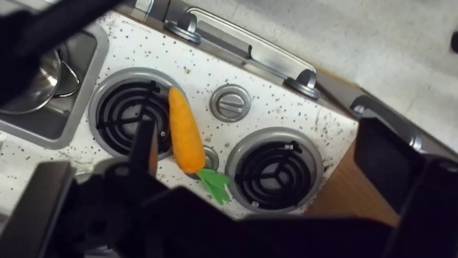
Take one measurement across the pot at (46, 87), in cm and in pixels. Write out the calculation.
True size ≈ 10.8 cm
Edges: (4, 113), (70, 66)
Size in the image = sqrt((70 - 4)^2 + (113 - 66)^2) = 81 px
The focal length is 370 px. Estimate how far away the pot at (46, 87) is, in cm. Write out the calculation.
Depth = focal length * true size / size in the image = 370 * 10.8 / 81 = 49.3 cm
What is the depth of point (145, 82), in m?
0.471
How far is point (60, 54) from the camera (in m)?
0.469
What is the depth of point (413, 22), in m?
1.018
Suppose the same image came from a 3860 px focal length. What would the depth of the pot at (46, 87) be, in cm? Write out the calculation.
Depth = focal length * true size / size in the image = 3860 * 10.8 / 81 = 514.7 cm
